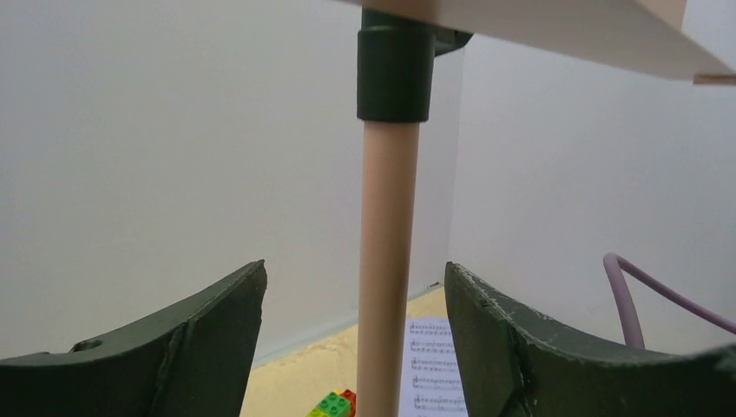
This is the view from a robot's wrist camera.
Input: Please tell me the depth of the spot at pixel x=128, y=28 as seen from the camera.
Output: 42.3 centimeters.
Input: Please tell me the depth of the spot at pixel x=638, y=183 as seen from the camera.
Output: 57.1 centimeters.
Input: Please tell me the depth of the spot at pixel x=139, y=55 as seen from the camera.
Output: 43.6 centimeters.
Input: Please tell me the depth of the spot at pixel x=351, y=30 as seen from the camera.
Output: 60.3 centimeters.
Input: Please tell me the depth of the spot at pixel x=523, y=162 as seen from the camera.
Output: 71.7 centimeters.
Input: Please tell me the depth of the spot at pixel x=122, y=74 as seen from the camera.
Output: 43.2 centimeters.
